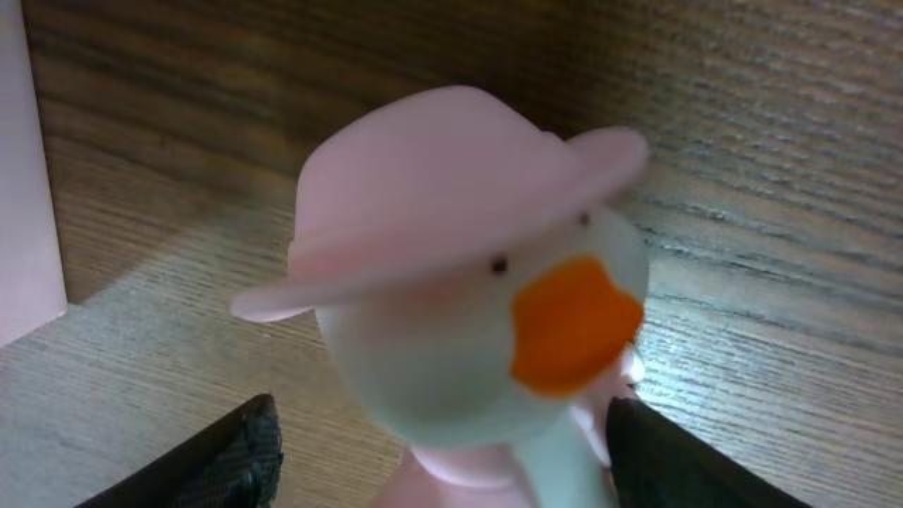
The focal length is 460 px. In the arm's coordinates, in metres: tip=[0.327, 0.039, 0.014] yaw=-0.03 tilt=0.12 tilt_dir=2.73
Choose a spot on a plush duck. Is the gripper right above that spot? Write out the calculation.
Plush duck: pixel (469, 268)
Where the gripper would land: (458, 351)
Error right in the image ≈ 0.005 m
Error up in the image ≈ 0.038 m
Image right, in the arm's axes = (cos(yaw), sin(yaw)) = (cos(-0.03), sin(-0.03)) = (1.000, -0.030)
Image up, in the arm's axes = (-sin(yaw), cos(yaw)) = (0.030, 1.000)
Move = error right × image right + error up × image up = 0.005 × (1.000, -0.030) + 0.038 × (0.030, 1.000) = (0.006, 0.038) m
Target = tip + move = (0.327, 0.039) + (0.006, 0.038) = (0.333, 0.077) m
Distance to move = √(0.006² + 0.038²) = 0.038 m
Lined up (within 0.02 m)? 0.038 ≥ 0.02, so no
